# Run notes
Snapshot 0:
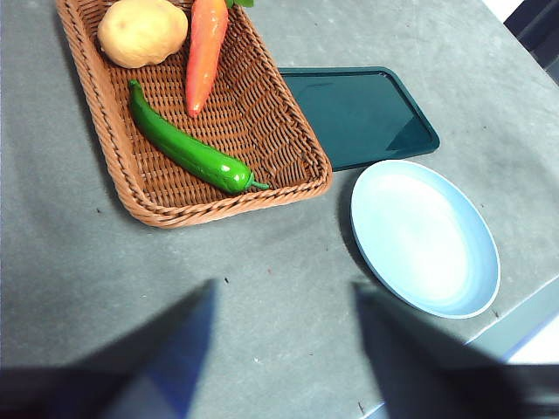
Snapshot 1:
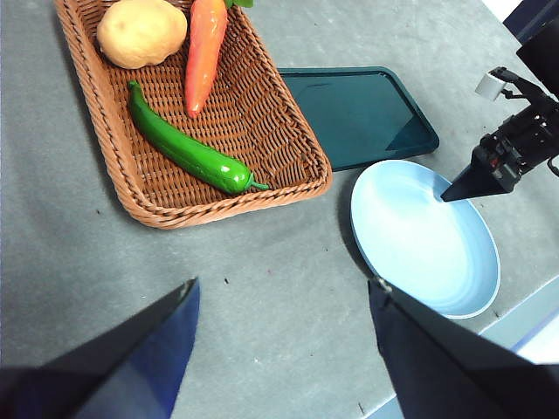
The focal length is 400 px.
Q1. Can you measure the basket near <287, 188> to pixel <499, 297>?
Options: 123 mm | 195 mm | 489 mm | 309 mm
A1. 309 mm

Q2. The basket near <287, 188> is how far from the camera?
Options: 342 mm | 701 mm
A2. 342 mm

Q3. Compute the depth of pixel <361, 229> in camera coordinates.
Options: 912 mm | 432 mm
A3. 432 mm

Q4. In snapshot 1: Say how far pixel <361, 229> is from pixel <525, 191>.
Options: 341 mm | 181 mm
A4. 341 mm

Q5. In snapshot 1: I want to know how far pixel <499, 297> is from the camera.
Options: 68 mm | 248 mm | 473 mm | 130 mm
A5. 473 mm

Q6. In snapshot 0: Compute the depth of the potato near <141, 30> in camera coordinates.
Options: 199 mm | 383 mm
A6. 383 mm

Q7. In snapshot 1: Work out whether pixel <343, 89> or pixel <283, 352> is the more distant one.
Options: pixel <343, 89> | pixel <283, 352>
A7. pixel <343, 89>

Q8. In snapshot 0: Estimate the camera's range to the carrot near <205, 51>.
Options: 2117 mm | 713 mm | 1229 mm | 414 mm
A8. 414 mm

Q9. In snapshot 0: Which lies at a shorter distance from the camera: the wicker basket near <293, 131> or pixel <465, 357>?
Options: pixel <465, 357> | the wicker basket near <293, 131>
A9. pixel <465, 357>

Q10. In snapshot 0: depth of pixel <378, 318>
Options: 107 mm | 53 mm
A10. 107 mm

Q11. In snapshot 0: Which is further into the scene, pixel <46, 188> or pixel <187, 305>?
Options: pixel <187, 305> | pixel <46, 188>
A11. pixel <46, 188>

